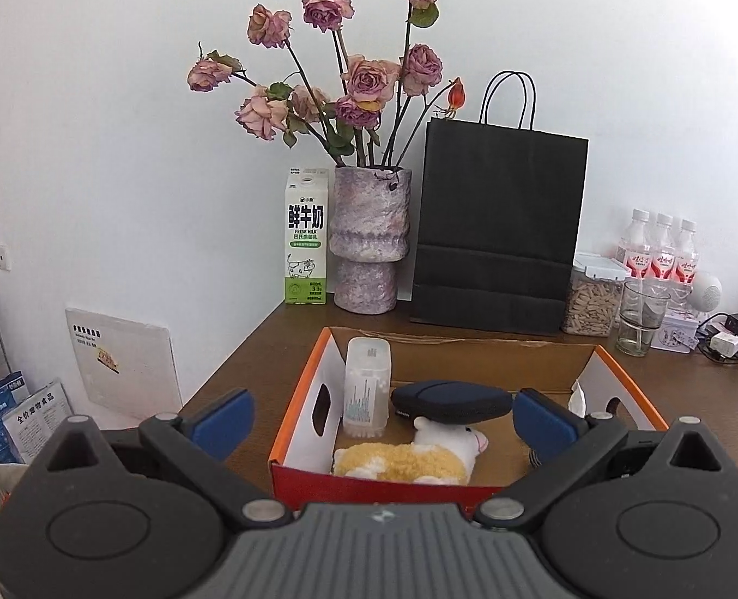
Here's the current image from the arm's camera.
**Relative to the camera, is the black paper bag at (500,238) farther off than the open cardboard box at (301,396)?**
yes

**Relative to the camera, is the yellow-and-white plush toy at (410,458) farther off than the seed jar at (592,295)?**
no

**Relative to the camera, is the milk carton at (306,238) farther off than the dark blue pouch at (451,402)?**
yes

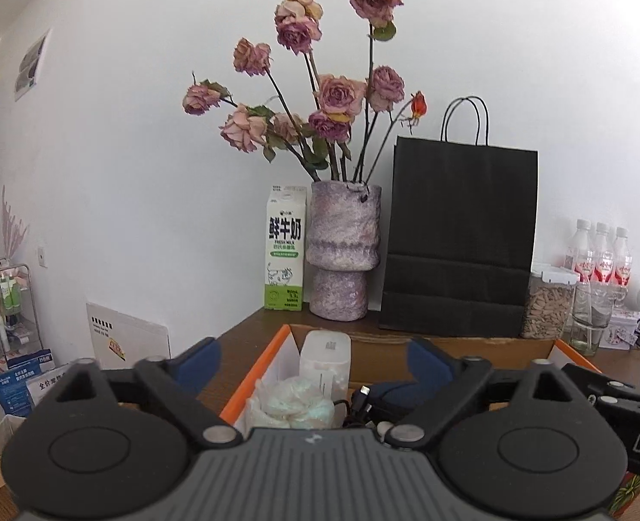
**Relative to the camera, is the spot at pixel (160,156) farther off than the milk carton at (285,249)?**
yes

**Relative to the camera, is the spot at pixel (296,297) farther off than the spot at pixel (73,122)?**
no

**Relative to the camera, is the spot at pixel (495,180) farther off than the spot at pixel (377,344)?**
yes

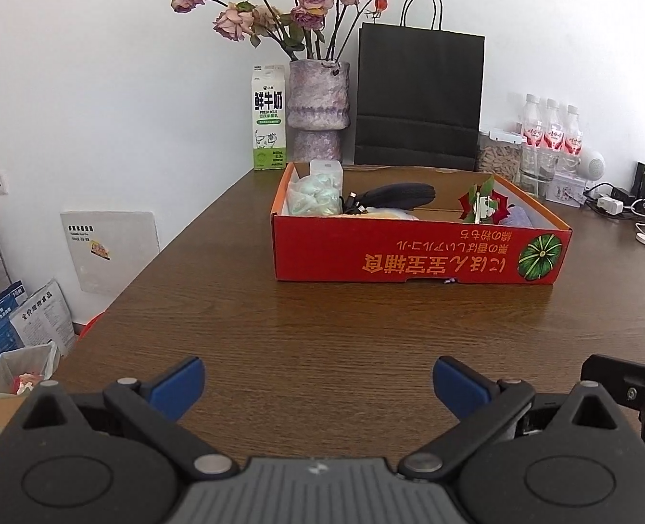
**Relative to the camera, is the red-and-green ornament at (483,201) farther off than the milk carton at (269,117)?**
no

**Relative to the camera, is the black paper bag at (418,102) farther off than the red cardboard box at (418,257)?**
yes

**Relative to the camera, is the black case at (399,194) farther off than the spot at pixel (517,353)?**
yes

